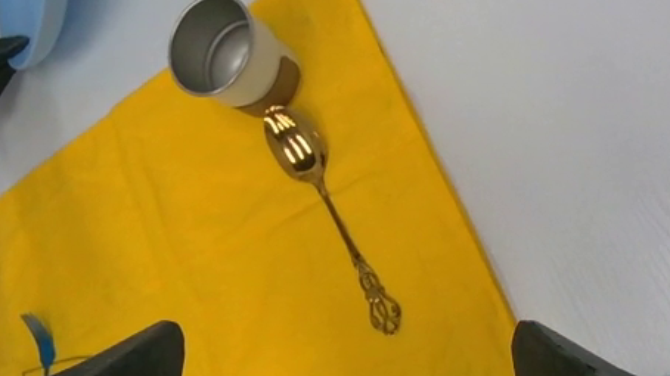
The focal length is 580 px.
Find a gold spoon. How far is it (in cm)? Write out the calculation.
Position in the image: (298, 148)
Edges: (274, 106), (399, 322)
Size in the image = √((399 - 274)² + (322 - 106)²) = 250 px
Real size ≈ 19.6 cm
Depth = focal length × real size / size in the image = 580 × 19.6 / 250 = 45.5 cm
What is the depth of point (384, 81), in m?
0.45
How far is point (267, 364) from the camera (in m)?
0.48
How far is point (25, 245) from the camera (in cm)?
61.6
